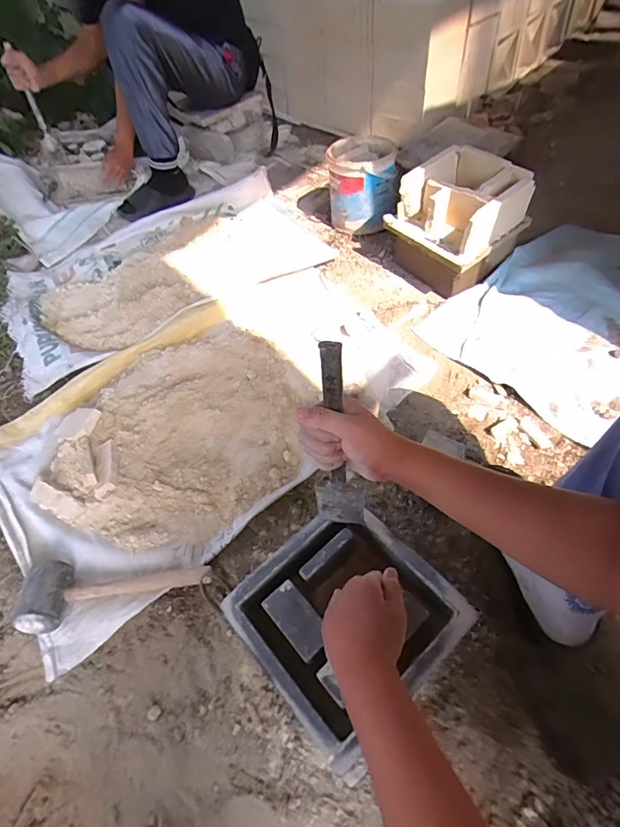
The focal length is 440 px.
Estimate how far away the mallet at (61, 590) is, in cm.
69.2
